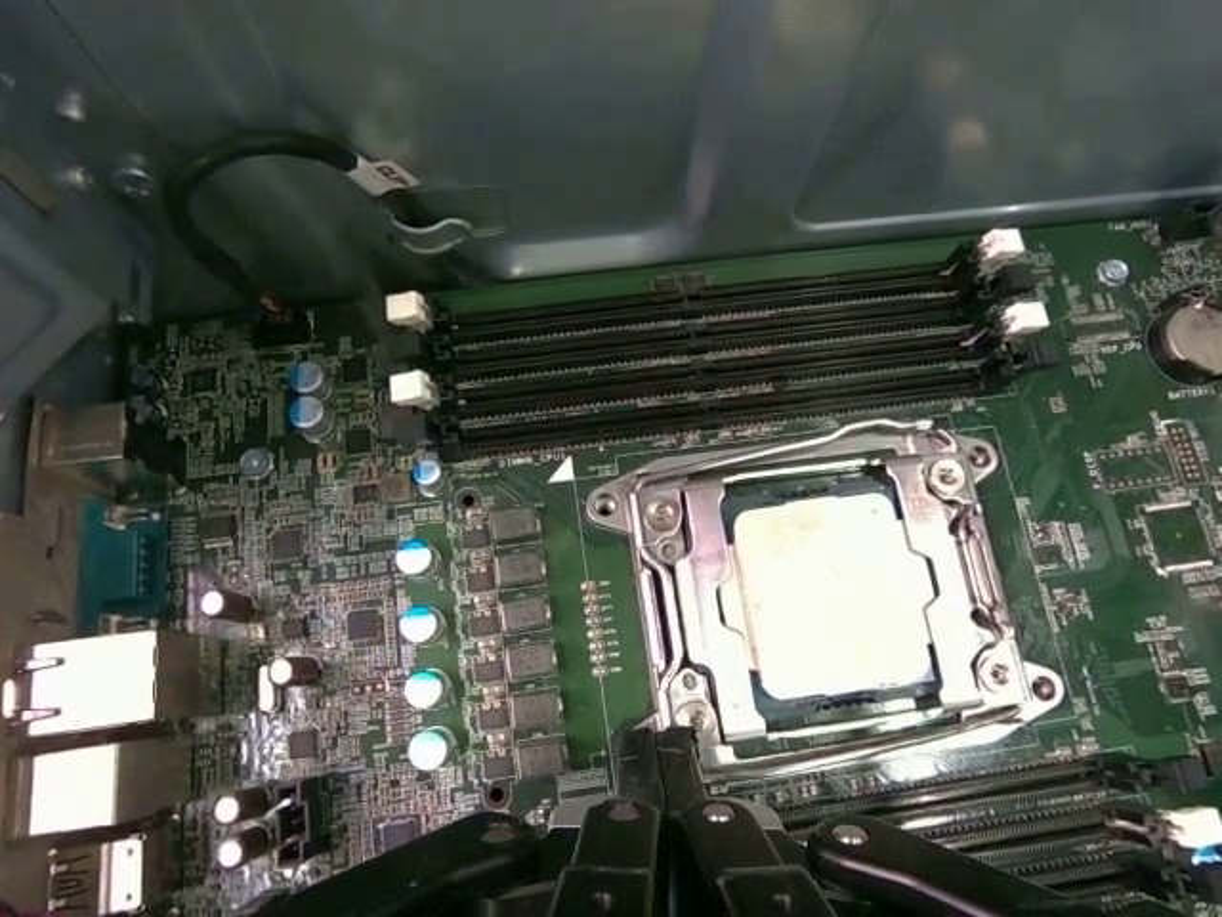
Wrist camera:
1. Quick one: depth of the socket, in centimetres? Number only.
17.7
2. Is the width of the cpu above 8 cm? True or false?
False.
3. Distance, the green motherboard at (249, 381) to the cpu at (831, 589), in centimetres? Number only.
15.0
